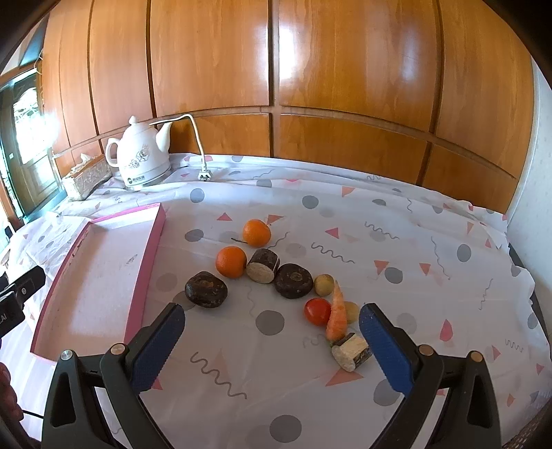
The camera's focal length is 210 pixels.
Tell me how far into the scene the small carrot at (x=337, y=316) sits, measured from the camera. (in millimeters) Estimated at 191 mm.
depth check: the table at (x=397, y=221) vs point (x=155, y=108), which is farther The more distant is point (x=155, y=108).
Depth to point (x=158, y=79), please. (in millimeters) About 418 mm from the camera.
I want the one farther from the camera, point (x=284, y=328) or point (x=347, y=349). Point (x=284, y=328) is farther.
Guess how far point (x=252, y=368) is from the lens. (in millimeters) Somewhere near 174 mm.
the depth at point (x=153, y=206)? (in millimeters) The camera is 341 mm from point (x=153, y=206).
